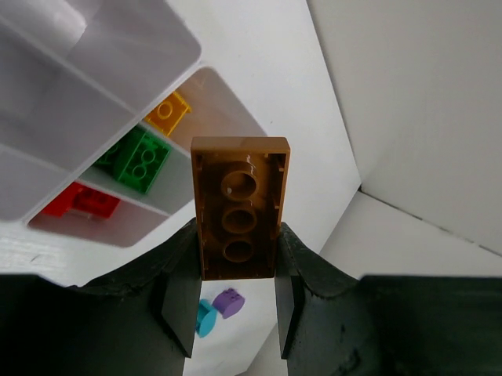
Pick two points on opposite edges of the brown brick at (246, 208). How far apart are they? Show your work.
Physical size: about 3.2 cm
Opposite edges: (196, 208), (281, 208)
Apparent size = 281 - 196 = 85 px
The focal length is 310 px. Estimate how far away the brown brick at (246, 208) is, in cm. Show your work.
Distance from the camera = focal length * physical size / apparent size = 310 * 3.2 / 85 = 11.7 cm
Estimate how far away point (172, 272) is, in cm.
8.5
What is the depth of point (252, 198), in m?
0.119
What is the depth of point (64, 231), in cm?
22.3
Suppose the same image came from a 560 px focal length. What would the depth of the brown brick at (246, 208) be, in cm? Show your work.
Distance from the camera = focal length * physical size / apparent size = 560 * 3.2 / 85 = 21.1 cm
